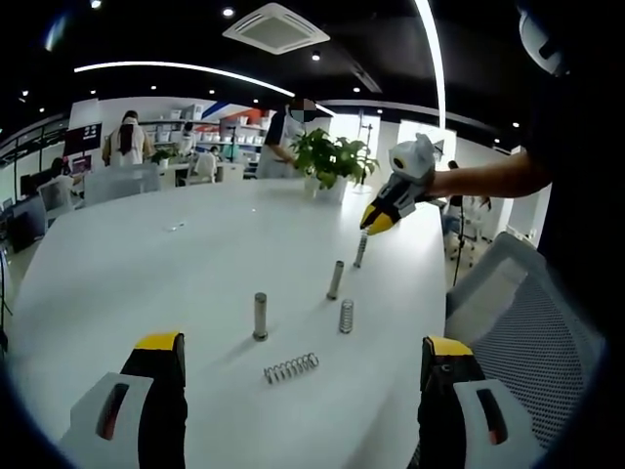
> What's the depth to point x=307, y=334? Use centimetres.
About 21.8 centimetres from the camera.
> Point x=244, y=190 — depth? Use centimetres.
About 98.2 centimetres from the camera.
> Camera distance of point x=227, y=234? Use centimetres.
44.9 centimetres, roughly.
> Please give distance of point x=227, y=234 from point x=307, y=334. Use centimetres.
It's about 32.1 centimetres.
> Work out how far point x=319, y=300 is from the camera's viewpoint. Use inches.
Around 11.0 inches.
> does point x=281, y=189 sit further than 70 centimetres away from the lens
Yes
